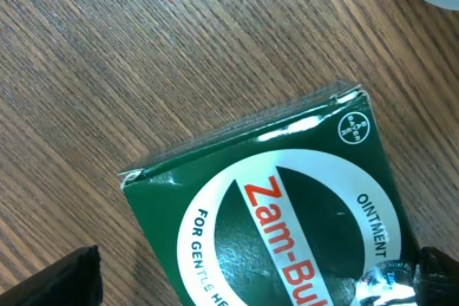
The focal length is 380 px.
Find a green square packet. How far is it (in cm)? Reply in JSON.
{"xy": [266, 202], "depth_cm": 9.3}
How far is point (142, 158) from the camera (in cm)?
11.7
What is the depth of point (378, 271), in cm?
9.7
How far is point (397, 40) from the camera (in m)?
0.11
